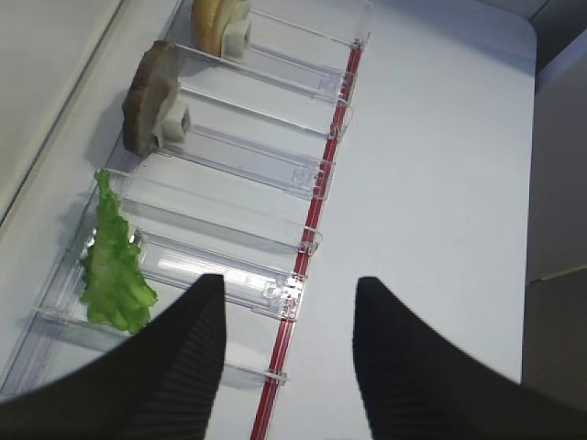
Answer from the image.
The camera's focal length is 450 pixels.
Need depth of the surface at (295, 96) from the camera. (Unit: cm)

approximately 44.0 cm

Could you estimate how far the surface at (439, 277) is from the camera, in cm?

approximately 40.0 cm

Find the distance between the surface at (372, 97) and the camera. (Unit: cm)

approximately 45.5 cm

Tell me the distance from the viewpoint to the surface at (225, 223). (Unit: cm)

approximately 38.3 cm

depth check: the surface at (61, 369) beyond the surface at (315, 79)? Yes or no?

no

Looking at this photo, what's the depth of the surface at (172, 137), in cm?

approximately 38.0 cm

